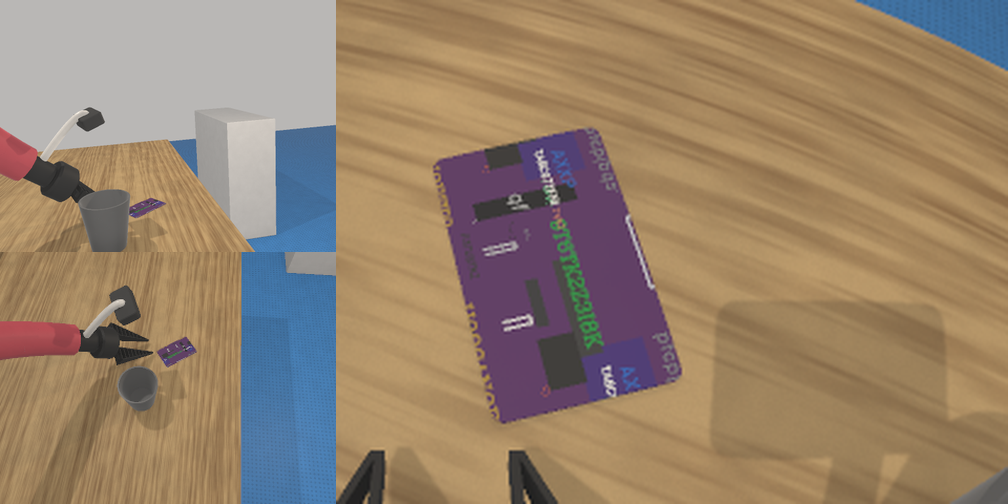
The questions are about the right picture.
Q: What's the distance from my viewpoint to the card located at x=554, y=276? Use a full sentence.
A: The estimated depth of the card located at x=554, y=276 from the camera is 8.2 inches.
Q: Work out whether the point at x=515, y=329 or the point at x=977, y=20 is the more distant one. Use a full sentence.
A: When the point at x=515, y=329 and the point at x=977, y=20 are compared by camera distance, the farther is the point at x=977, y=20.
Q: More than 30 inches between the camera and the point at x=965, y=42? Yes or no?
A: Yes
